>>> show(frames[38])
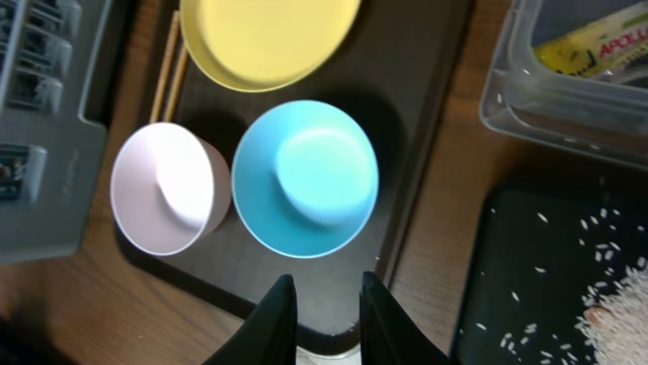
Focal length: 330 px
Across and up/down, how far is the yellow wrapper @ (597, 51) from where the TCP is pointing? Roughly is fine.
18 centimeters to the right; 6 centimeters up
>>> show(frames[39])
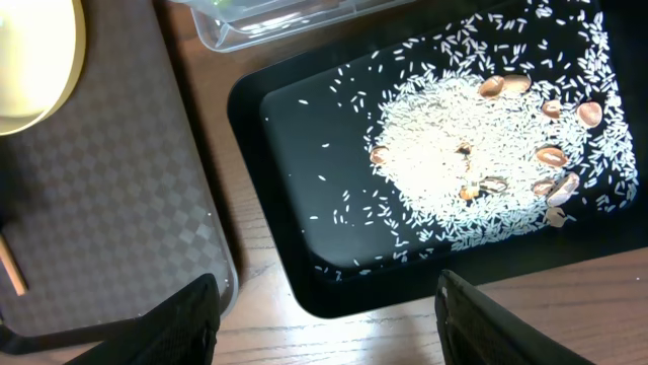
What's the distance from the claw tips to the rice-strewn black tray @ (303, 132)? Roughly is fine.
18 centimeters
